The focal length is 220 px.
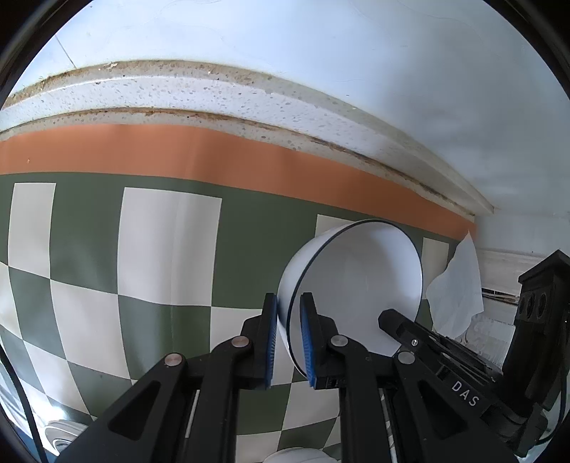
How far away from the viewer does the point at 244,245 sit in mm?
151

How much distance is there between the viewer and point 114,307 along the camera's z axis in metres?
0.119

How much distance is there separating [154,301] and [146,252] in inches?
1.37

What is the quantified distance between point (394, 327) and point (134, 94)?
24.9 cm

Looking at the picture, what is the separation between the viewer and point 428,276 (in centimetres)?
23.1

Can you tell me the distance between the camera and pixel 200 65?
0.088 meters

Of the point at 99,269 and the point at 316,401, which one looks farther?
the point at 316,401

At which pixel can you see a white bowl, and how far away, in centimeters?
[356,278], 16.6 centimeters

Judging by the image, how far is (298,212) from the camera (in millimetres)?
163

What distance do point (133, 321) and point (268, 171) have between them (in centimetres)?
15.1

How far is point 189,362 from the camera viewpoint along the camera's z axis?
6.8 cm

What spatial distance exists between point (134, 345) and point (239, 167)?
0.517 feet

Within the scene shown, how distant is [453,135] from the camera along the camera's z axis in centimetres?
11.5

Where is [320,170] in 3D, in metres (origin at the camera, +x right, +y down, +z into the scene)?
(0.028, -0.058, 0.166)

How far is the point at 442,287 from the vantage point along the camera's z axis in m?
0.240

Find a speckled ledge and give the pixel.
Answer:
[214, 96]

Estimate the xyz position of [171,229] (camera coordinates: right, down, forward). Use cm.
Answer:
(-7.6, -0.9, 13.2)

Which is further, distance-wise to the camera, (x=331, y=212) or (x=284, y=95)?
(x=331, y=212)
